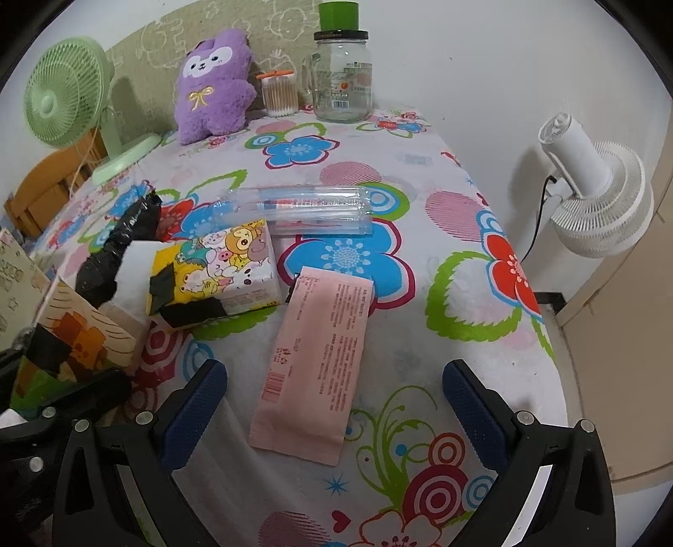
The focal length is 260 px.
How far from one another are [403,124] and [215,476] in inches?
16.28

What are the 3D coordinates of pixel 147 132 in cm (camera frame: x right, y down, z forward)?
(-43.0, -35.8, 39.9)

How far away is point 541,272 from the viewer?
78.2 cm

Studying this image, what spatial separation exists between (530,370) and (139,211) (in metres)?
0.279

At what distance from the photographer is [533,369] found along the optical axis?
105 millimetres

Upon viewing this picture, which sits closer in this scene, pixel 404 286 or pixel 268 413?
pixel 268 413

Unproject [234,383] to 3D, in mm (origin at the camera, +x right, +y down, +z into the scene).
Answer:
(-47, 45, 111)

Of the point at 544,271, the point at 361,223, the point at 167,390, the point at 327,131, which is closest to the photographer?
the point at 167,390

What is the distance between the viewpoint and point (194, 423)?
74mm

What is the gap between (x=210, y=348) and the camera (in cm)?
12.2

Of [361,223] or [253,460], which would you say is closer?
[253,460]

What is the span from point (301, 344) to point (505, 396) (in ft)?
0.340

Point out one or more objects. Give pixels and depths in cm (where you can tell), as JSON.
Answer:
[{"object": "white tissue sheet", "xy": [133, 277], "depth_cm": 12.6}, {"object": "white fan", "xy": [597, 197]}, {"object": "cartoon-print tissue pack", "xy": [223, 269], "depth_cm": 12.1}, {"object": "clear plastic tube case", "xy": [303, 205]}, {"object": "flat pink pack", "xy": [319, 366], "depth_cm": 10.7}]

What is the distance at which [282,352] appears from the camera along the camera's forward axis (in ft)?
0.363

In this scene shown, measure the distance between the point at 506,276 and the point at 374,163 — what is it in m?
0.160

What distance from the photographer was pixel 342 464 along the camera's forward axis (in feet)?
0.291

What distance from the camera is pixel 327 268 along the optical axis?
151mm

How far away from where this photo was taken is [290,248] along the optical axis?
0.161 metres
